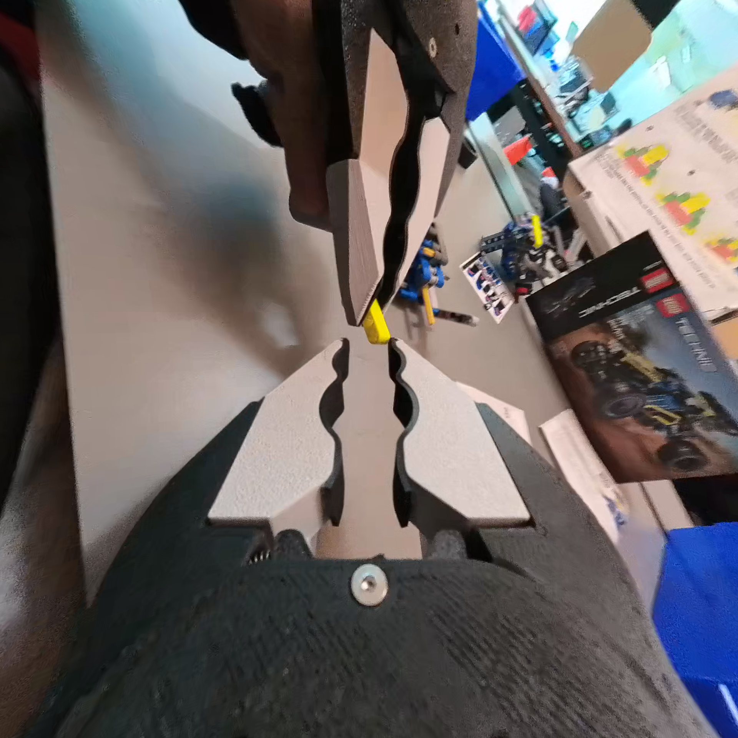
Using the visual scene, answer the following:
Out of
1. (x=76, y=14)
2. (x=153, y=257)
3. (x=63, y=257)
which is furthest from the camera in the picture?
(x=76, y=14)

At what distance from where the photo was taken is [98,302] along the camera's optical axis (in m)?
0.125

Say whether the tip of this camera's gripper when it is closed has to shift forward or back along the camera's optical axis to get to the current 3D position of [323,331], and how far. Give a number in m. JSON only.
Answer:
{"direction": "forward", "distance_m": 0.039}

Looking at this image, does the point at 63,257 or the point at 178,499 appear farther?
the point at 63,257

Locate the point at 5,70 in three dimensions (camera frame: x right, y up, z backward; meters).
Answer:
(-0.155, 0.128, -0.132)

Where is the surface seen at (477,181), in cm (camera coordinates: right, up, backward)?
(17.7, 30.7, -50.6)

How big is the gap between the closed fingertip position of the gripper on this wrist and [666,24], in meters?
7.318

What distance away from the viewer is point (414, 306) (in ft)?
0.863

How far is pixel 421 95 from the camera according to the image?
0.462 ft

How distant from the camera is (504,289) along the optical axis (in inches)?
15.88

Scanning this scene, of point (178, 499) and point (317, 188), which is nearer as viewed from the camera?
point (178, 499)

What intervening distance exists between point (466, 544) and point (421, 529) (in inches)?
0.54

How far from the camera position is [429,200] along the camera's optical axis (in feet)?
0.502

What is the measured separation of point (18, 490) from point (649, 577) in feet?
1.764

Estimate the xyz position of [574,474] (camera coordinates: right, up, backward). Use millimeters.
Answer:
(211, -109, -317)

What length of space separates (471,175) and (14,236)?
0.550 metres

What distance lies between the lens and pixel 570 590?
0.172 ft

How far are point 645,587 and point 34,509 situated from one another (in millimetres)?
509

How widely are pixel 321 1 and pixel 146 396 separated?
0.491 feet

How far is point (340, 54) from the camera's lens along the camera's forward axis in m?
0.099

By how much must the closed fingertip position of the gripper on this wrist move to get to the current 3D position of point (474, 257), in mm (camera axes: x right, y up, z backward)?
(131, 123, -229)

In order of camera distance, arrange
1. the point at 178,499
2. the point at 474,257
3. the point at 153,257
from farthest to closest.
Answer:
the point at 474,257 → the point at 153,257 → the point at 178,499

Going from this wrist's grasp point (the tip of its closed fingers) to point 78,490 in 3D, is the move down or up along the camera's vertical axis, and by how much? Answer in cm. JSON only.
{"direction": "down", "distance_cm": 5.4}

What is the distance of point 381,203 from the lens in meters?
0.125

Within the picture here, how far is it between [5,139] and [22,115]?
0.021 meters

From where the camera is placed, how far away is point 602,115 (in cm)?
417.0

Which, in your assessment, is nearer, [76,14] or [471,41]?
[471,41]
